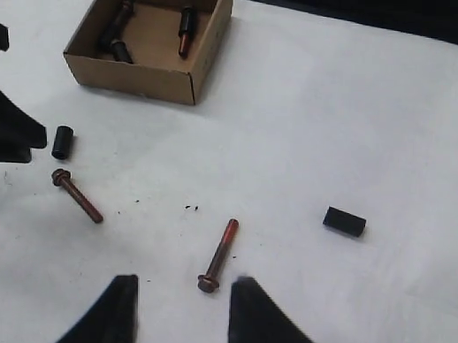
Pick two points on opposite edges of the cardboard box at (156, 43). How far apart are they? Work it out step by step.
Actual size: about 16.4 cm
Edges: (75, 31), (216, 53)
Size in the image = sqrt((216 - 75)^2 + (53 - 31)^2) = 143 px
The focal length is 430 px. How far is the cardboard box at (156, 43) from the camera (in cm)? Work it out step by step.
Distance = focal length * actual size / size in the image = 430 * 16.4 / 143 = 49.3 cm
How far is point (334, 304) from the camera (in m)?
0.375
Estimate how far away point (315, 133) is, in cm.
45.6
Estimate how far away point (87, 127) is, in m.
0.492
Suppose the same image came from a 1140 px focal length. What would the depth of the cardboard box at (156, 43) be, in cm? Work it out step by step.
Distance = focal length * actual size / size in the image = 1140 * 16.4 / 143 = 130.7 cm
